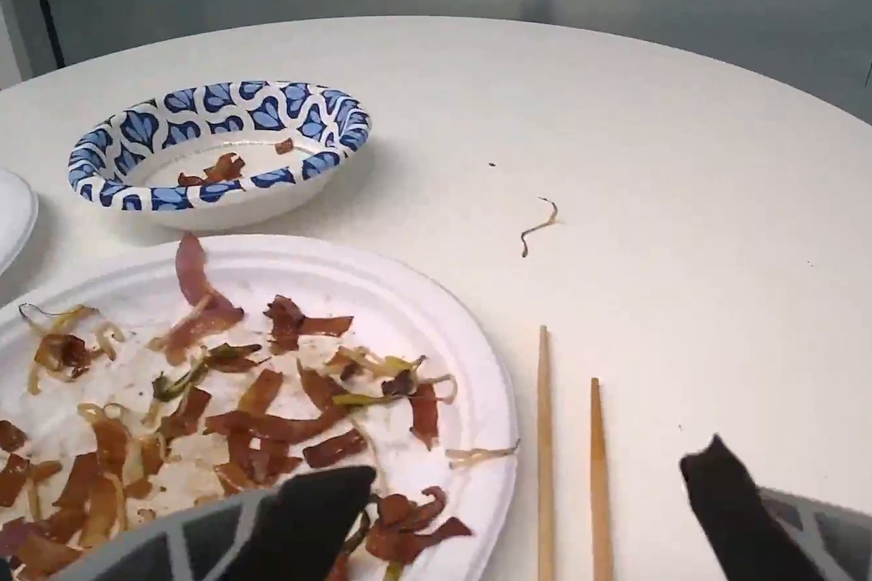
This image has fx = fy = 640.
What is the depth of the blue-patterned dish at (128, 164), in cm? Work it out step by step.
Real size ≈ 17.0 cm
Opposite edges: (68, 172), (365, 140)
Apparent size = √((365 − 68)² + (172 − 140)²) = 299 px
Depth = focal length × real size ÷ apparent size = 640 × 17.0 ÷ 299 = 36.4 cm
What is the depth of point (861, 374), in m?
0.284
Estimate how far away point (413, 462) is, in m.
0.236
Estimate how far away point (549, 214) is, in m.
0.391
